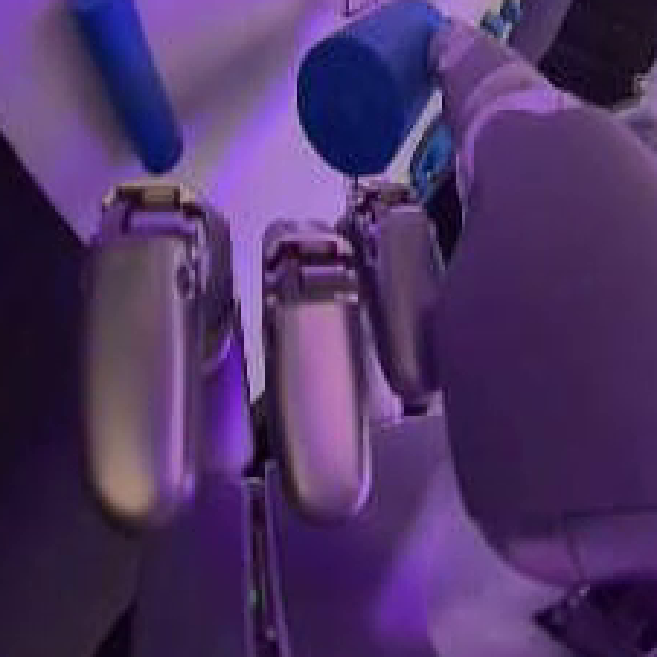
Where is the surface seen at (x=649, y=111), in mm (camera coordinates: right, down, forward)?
(248, -126, 210)

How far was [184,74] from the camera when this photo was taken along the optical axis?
113 mm

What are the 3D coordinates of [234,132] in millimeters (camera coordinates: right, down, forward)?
(-40, -58, 147)

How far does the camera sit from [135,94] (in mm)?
88

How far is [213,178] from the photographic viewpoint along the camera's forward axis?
15.5 centimetres

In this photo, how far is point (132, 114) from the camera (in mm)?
93

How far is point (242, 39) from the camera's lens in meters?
0.119

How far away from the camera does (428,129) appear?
0.314m

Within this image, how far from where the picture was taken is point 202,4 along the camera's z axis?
0.100 metres

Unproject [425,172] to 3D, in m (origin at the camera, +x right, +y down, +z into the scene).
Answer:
(0.090, -0.117, 0.348)

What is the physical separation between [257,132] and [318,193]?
74 mm

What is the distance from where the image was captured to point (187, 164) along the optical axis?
0.456ft

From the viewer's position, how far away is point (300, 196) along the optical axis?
0.214 meters
